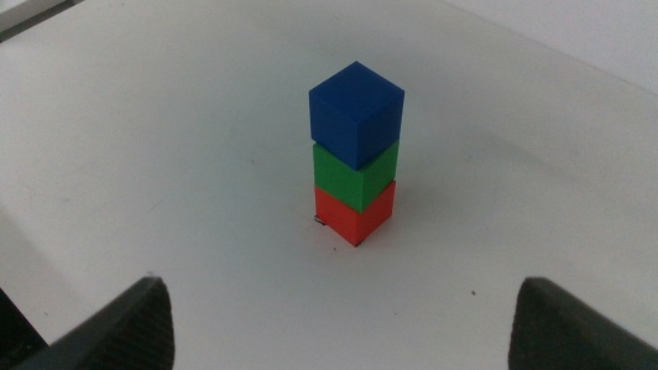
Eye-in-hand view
Robot, how far are your fingertips from the blue cube at <356, 99>?
=> Something like 28cm.
The green cube at <351, 185>, left or right of the fingertips, and how much?
=> Roughly 2cm to the right for the green cube at <351, 185>.
How far forward until the jaws are level with the green cube at <351, 185>?
=> About 30cm.
